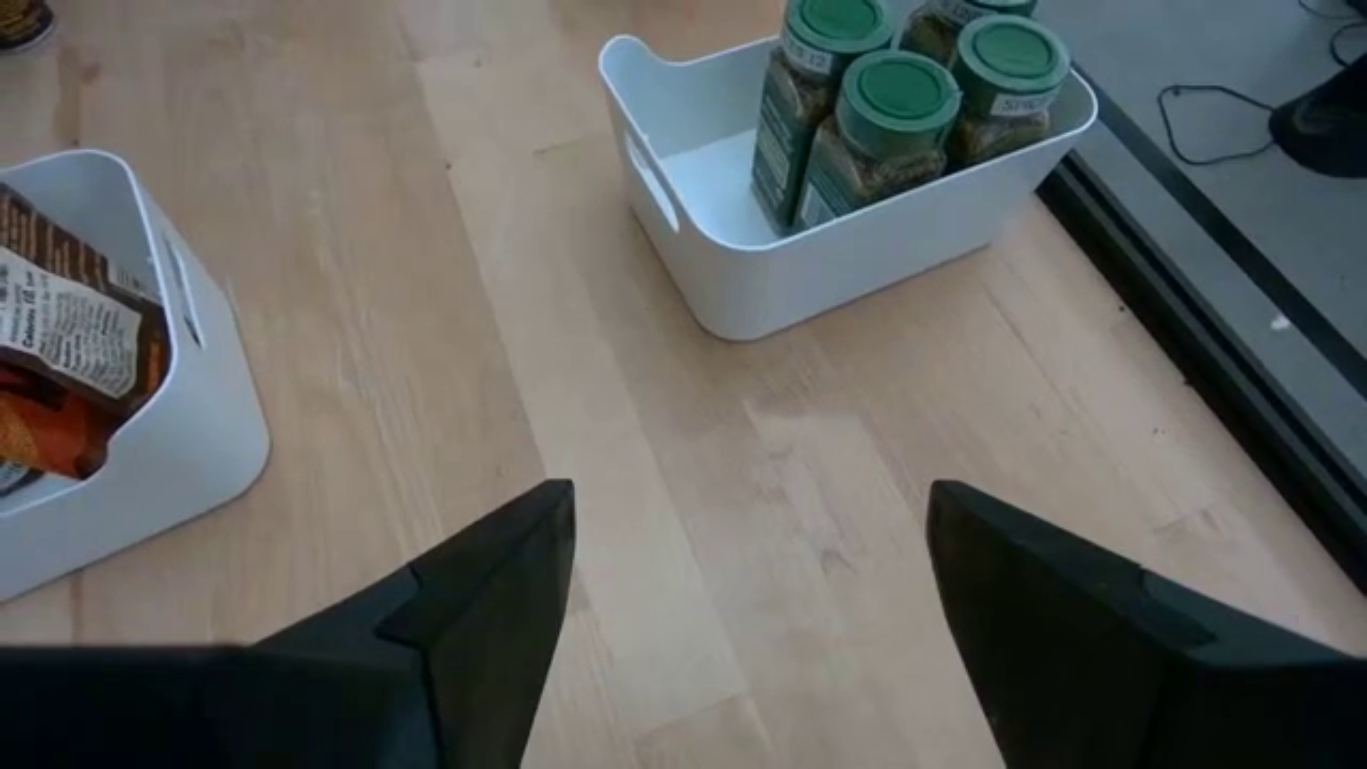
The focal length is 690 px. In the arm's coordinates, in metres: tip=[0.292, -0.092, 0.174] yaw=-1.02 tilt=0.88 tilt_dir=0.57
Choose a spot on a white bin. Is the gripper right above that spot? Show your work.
White bin: pixel (193, 445)
Going straight down, the gripper lands at: (726, 668)
Gap right in the image ~ -0.196 m
Gap up in the image ~ 0.067 m
Image right, in the arm's axes = (cos(yaw), sin(yaw)) = (cos(-1.02), sin(-1.02)) = (0.523, -0.852)
Image up, in the arm's axes = (-sin(yaw), cos(yaw)) = (0.852, 0.523)
Move = gap right * image right + gap up * image up = -0.196 * (0.523, -0.852) + 0.067 * (0.852, 0.523) = (-0.045, 0.202) m
Target = tip + move = (0.292, -0.092) + (-0.045, 0.202) = (0.247, 0.110) m
Distance to move = sqrt((-0.045)**2 + 0.202**2) = 0.207 m
Lined up (within 0.02 m)? 0.207 >= 0.02, so no
